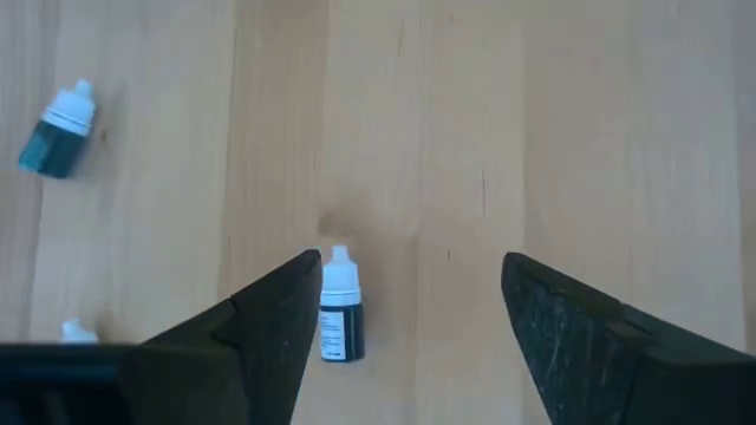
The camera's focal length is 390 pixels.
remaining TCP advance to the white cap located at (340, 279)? 4.7 centimetres
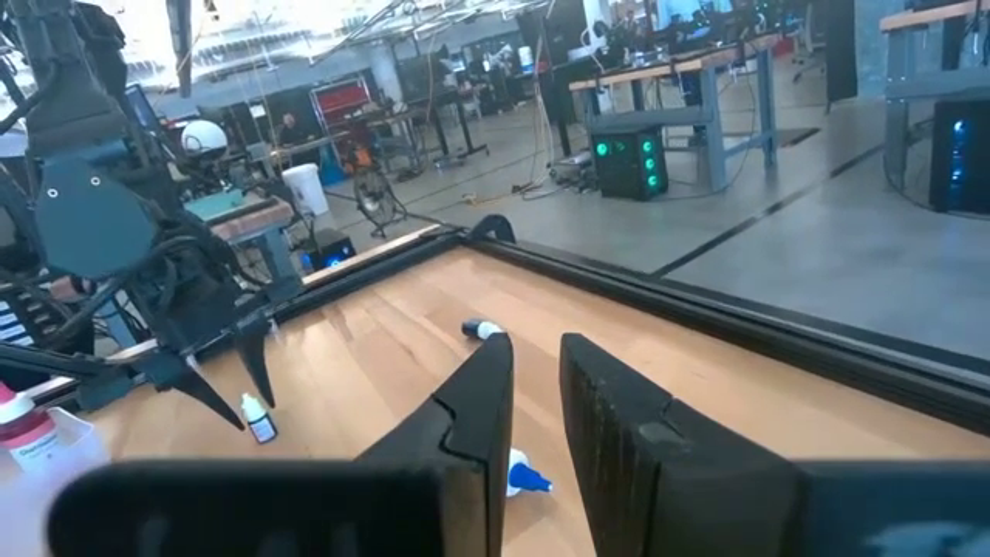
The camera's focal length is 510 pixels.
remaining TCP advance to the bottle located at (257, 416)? 27.5 centimetres
